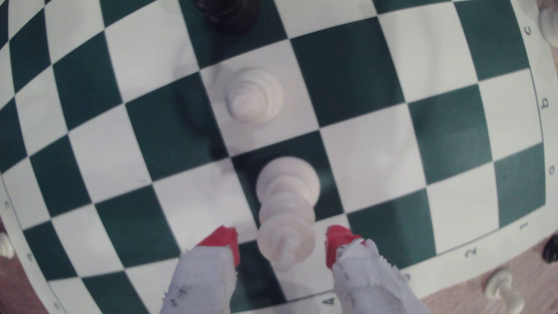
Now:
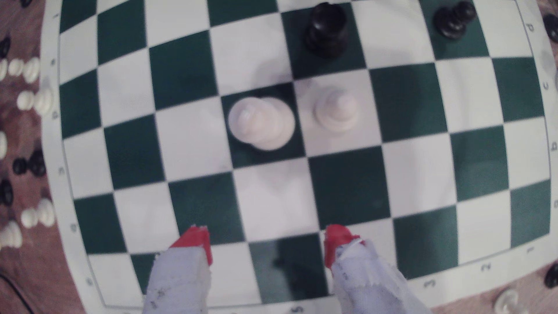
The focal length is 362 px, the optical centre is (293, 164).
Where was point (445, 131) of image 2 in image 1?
[402, 101]
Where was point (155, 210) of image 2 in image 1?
[92, 236]
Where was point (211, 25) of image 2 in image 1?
[106, 25]
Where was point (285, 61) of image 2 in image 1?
[188, 48]
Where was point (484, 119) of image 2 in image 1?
[452, 80]
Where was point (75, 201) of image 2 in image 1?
[24, 231]
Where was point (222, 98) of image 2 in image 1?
[127, 104]
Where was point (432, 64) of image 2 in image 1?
[375, 18]
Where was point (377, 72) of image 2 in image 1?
[302, 41]
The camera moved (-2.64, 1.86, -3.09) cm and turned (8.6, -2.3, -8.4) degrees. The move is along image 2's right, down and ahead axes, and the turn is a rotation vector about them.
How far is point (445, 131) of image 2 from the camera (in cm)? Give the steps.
Same point in image 1: (402, 101)
Lens distortion: too large to triangulate
Estimated depth ≈ 16.5 cm
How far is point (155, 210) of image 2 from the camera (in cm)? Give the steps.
Same point in image 1: (92, 236)
Lens distortion: too large to triangulate
Estimated depth ≈ 17.9 cm
